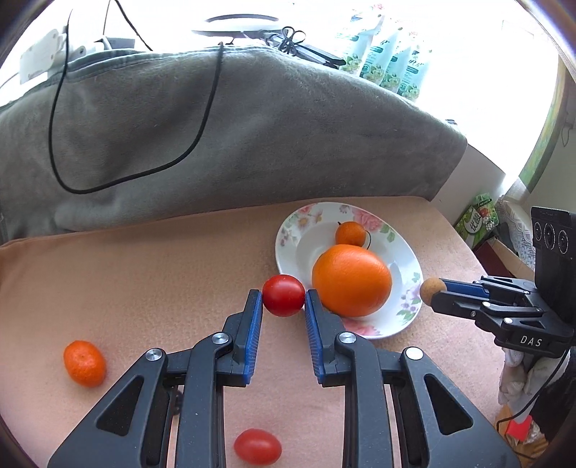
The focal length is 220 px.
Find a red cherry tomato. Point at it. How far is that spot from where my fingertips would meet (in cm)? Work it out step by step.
Where the fingertips would meet: pixel (283, 296), depth ≈ 13.1 cm
Red cherry tomato: pixel (283, 295), depth ≈ 11.8 cm
Ahead = object depth − fingertip depth = 11.8 − 13.1 = -1.3 cm
Right of the fingertips ≈ 0.0 cm
Down from the fingertips ≈ -0.4 cm
Total distance = √(ahead² + right² + down²) = √((-1.3)² + 0.0² + (-0.4)²) = 1.4 cm
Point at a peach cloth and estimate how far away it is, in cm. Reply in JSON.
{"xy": [144, 281], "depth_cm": 18.6}
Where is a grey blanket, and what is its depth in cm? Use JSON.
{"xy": [252, 137], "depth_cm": 18.8}
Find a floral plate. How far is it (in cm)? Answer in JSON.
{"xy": [407, 252], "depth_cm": 25.5}
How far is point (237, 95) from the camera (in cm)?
16.7
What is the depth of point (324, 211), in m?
0.278
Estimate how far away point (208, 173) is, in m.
0.196
